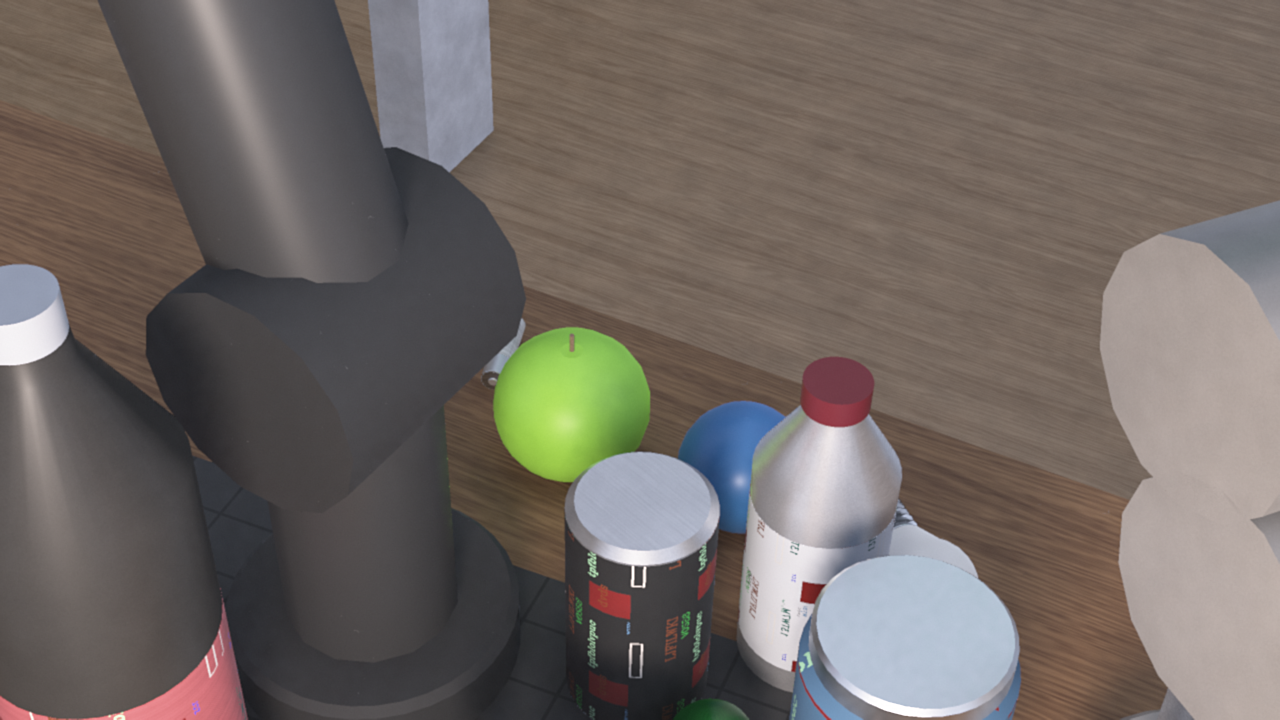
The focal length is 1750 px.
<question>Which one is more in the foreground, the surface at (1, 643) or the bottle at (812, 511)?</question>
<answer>surface at (1, 643)</answer>
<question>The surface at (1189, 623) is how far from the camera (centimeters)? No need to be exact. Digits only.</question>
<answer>61</answer>
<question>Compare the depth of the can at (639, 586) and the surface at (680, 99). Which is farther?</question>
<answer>surface at (680, 99)</answer>
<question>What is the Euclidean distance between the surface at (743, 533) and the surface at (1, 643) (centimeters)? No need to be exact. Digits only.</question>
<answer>40</answer>
